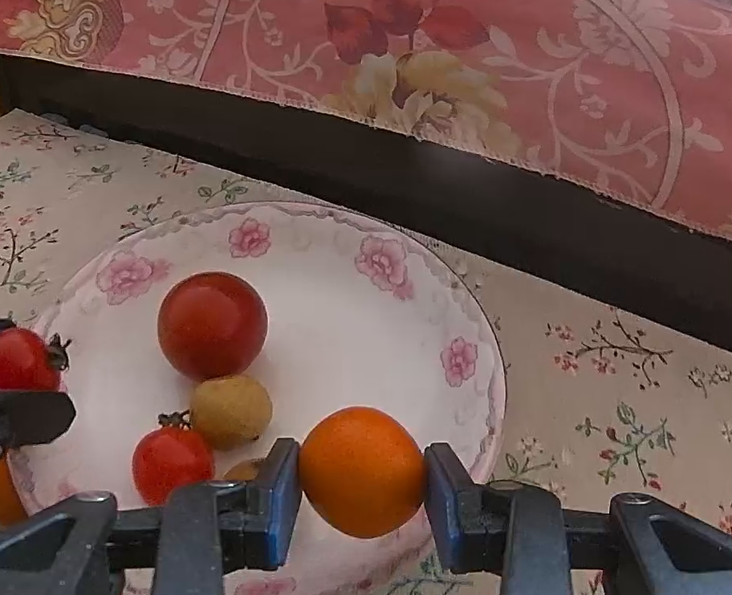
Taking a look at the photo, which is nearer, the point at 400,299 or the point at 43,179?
the point at 400,299

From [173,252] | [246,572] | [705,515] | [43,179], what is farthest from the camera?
[43,179]

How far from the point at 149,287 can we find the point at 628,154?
21.7 cm

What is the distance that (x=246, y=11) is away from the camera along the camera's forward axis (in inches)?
11.36

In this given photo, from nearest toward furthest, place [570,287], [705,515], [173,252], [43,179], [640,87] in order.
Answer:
[705,515]
[640,87]
[173,252]
[570,287]
[43,179]

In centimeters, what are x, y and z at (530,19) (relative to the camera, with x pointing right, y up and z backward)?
(7.2, 12.1, -23.4)

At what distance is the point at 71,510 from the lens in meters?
0.08

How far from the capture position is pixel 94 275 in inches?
9.32

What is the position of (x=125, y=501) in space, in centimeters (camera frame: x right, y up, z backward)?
(-8.4, -7.1, -18.9)

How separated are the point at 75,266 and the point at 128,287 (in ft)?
0.20

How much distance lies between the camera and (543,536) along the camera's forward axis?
7.9cm

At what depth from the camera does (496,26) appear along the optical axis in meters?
0.24

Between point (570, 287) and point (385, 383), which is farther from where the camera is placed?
point (570, 287)

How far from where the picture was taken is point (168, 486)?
18.0 centimetres

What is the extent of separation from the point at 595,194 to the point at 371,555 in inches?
7.12

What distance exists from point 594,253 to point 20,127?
0.39 m

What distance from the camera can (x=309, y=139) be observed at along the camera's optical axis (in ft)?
1.01

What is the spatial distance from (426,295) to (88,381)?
0.14 metres

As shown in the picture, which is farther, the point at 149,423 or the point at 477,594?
the point at 149,423

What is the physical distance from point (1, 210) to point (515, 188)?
0.29 m

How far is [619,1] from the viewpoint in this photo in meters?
0.21

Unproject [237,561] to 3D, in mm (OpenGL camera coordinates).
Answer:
(-22, -46, -96)

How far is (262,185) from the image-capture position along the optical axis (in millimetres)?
328
